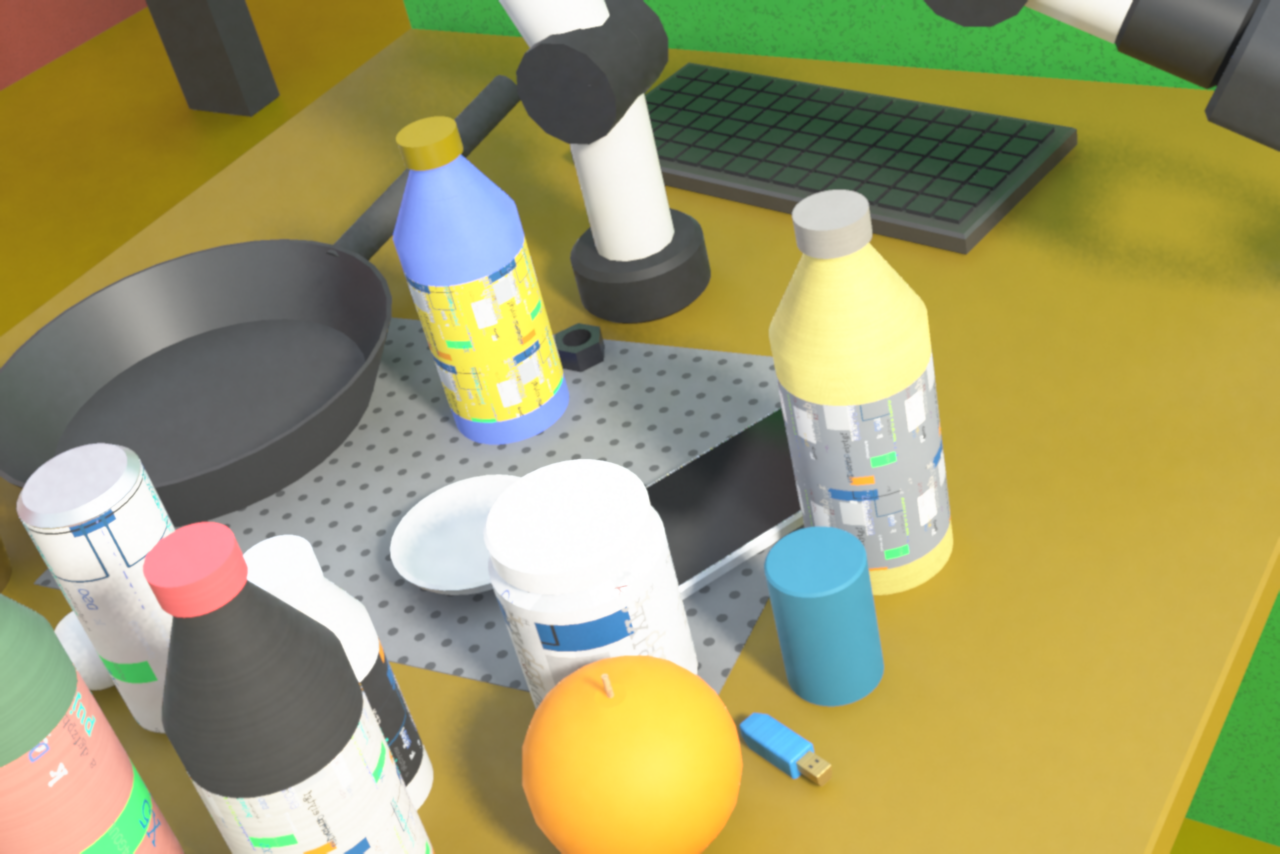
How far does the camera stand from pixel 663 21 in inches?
47.91

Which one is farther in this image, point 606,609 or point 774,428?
point 774,428

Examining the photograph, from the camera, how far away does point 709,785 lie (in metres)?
0.592

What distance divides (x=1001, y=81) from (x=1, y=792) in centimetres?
76.6

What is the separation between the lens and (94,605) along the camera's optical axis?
0.689m

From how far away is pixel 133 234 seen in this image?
280.4 centimetres

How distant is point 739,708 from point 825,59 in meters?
0.615

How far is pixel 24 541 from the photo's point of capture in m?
0.884

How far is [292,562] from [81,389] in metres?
0.425

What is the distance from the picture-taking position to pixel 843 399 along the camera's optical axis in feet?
2.152

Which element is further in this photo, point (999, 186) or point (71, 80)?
point (71, 80)

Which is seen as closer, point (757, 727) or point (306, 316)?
point (757, 727)

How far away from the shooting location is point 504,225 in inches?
31.61

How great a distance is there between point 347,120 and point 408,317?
0.993ft

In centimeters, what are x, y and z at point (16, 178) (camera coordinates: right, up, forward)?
(-118.2, 47.1, 309.0)

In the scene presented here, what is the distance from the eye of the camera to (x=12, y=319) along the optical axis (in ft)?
8.694

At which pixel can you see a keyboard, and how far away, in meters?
(850, 146), 1.007 meters

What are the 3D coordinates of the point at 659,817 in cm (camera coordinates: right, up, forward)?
(0.7, -14.0, 58.3)
